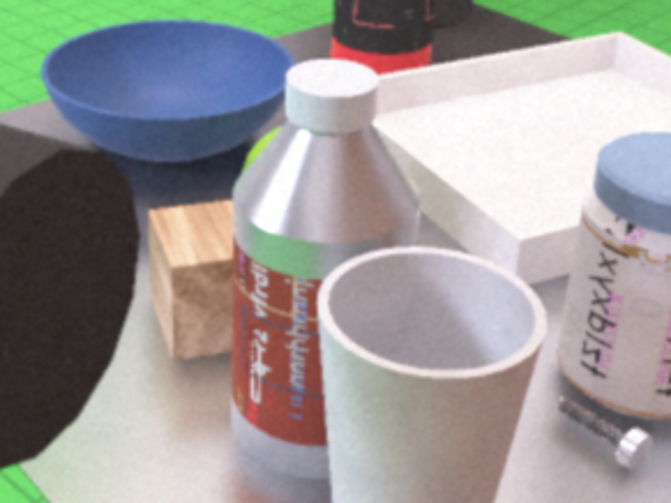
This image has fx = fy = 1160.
Which one's further back, the jar at column 660, row 273 or the bowl at column 167, row 86? Answer: The bowl
From the camera's point of view, is the surface at column 47, row 414 or the surface at column 213, row 321 farther away? Answer: The surface at column 213, row 321
Is the surface at column 88, row 305 nearer than 400 mm to the camera or not? Answer: Yes
What depth would a depth sensor at the camera report for the surface at column 102, row 86 (mm)? Answer: 673 mm
The surface at column 49, row 425 — depth (mm)? Answer: 246 mm
What's the depth of the surface at column 342, row 88 in this frame (mm)? Answer: 371 mm
Looking at this photo, what's the depth of the surface at column 31, row 494 (mm)? Answer: 413 mm
Next, the distance between the bowl at column 167, row 86 and the jar at column 660, row 273. In mm, please. Answer: 358 mm
